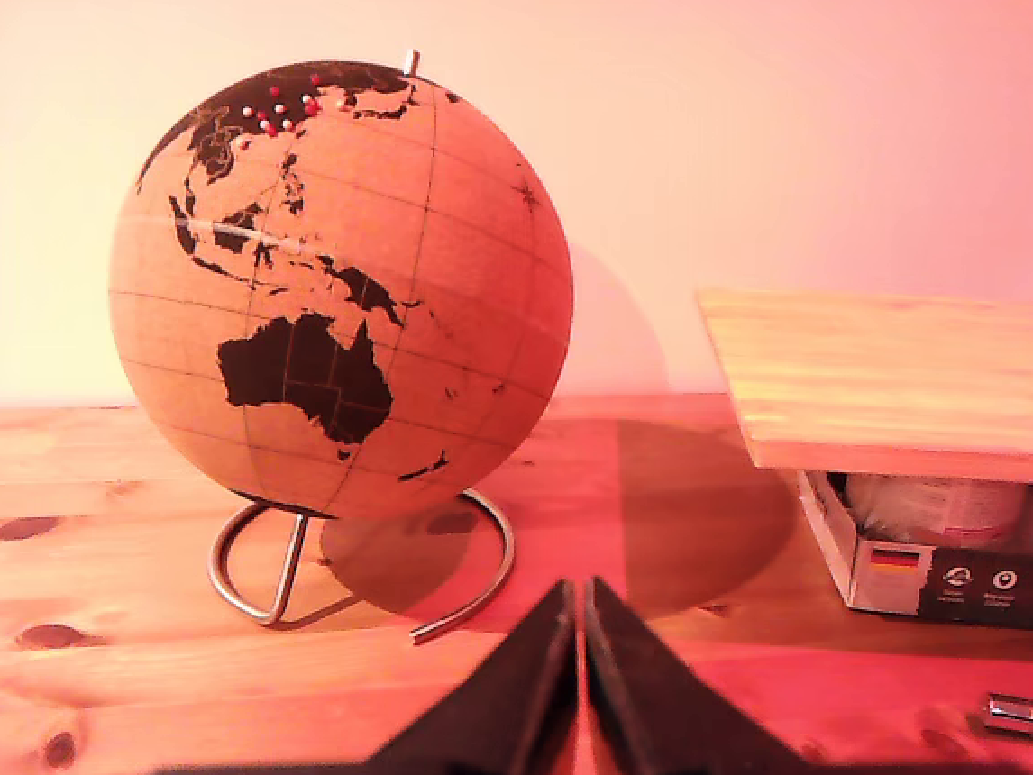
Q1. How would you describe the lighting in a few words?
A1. Strong red-pink tint, bright at left

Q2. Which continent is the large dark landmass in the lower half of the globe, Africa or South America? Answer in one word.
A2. Australia

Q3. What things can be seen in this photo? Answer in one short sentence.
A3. A globe on a metal stand, an open box under a wooden board, a small metallic object and dark gripper fingers are on or above a wooden surface.

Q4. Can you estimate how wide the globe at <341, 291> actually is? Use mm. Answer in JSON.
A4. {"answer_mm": 219}

